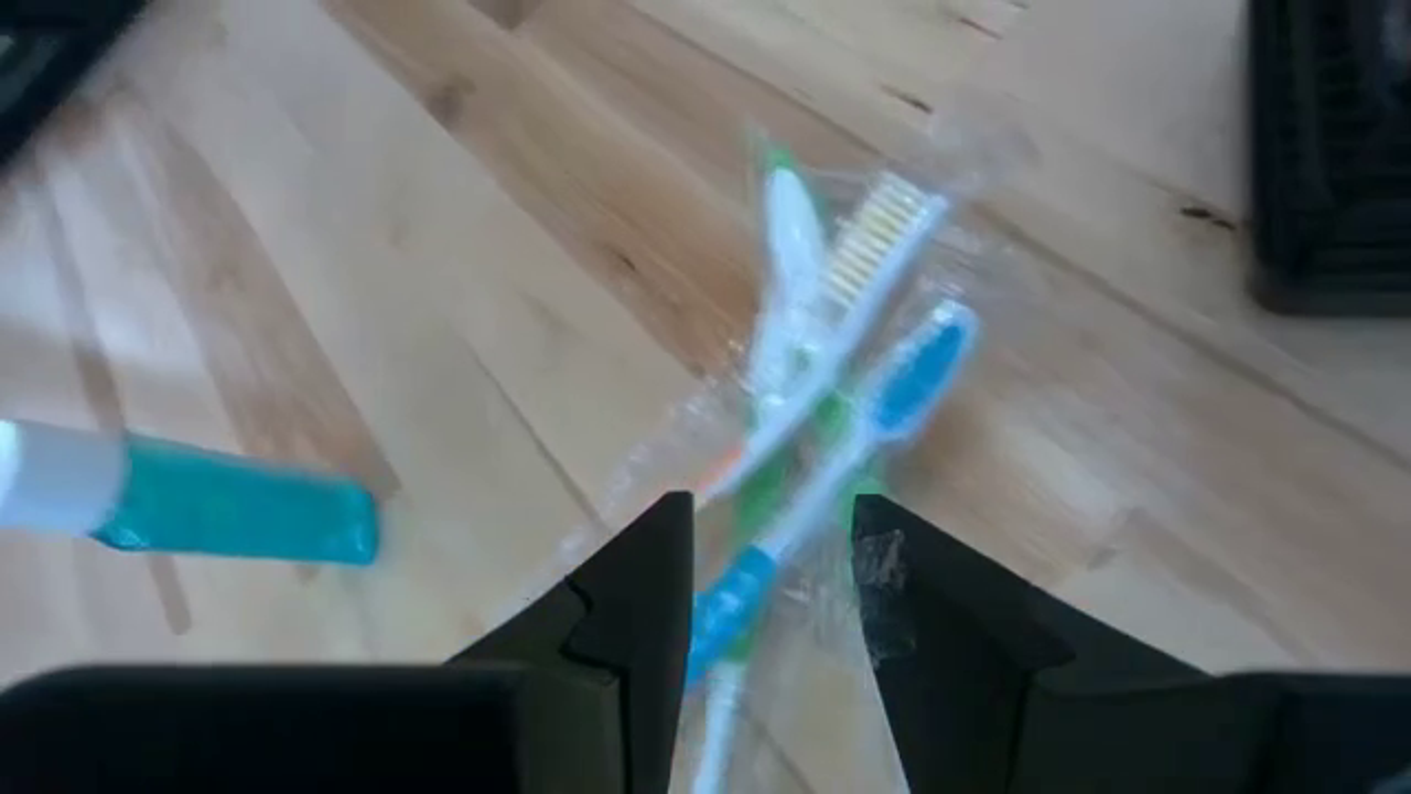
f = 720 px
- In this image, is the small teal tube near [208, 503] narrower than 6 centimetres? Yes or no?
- yes
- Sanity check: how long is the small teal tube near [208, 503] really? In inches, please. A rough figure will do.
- 3 inches
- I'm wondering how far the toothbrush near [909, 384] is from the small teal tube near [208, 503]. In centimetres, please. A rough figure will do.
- 17 centimetres
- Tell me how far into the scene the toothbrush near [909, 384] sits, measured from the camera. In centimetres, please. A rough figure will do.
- 15 centimetres
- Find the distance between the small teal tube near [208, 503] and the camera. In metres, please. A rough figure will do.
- 0.17 metres
